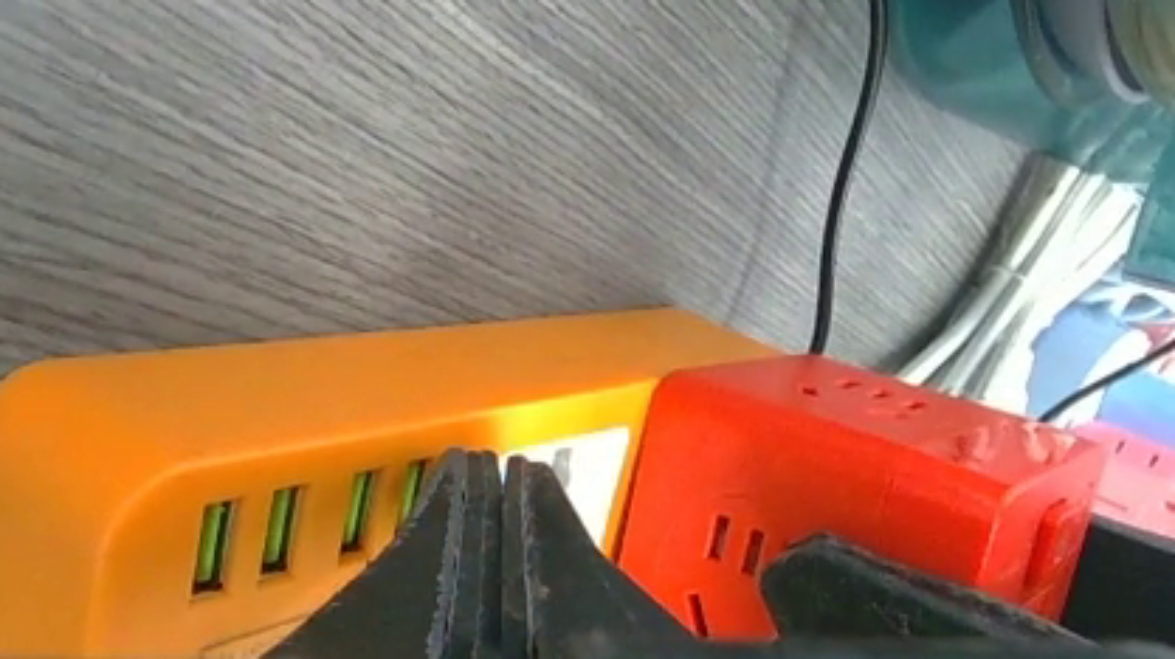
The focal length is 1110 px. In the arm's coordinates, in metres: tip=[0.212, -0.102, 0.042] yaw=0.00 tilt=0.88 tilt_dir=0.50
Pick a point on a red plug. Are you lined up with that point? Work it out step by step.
Red plug: pixel (855, 474)
Spot straight below the gripper: (321, 378)
Error right in the image ~ 0.045 m
Error up in the image ~ -0.009 m
Image right, in the arm's axes = (cos(yaw), sin(yaw)) = (cos(0.00), sin(0.00)) = (1.000, 0.000)
Image up, in the arm's axes = (-sin(yaw), cos(yaw)) = (0.000, 1.000)
Move = error right * image right + error up * image up = 0.045 * (1.000, 0.000) + (-0.009) * (0.000, 1.000) = (0.045, -0.009) m
Target = tip + move = (0.212, -0.102) + (0.045, -0.009) = (0.257, -0.111) m
Distance to move = sqrt(0.045**2 + (-0.009)**2) = 0.046 m
Lined up (within 0.02 m)? 0.046 >= 0.02, so no
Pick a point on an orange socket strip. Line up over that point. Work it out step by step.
Orange socket strip: pixel (266, 460)
Spot straight below the gripper: (321, 378)
Error right in the image ~ -0.032 m
Error up in the image ~ 0.016 m (measured in the arm's xy plane; from this camera angle, the point appears below the landing spot)
Image right, in the arm's axes = (cos(yaw), sin(yaw)) = (cos(0.00), sin(0.00)) = (1.000, 0.000)
Image up, in the arm's axes = (-sin(yaw), cos(yaw)) = (0.000, 1.000)
Move = error right * image right + error up * image up = -0.032 * (1.000, 0.000) + 0.016 * (0.000, 1.000) = (-0.032, 0.016) m
Target = tip + move = (0.212, -0.102) + (-0.032, 0.016) = (0.180, -0.086) m
Distance to move = sqrt((-0.032)**2 + 0.016**2) = 0.036 m
Lined up before the move (within 0.02 m)? 0.036 >= 0.02, so no
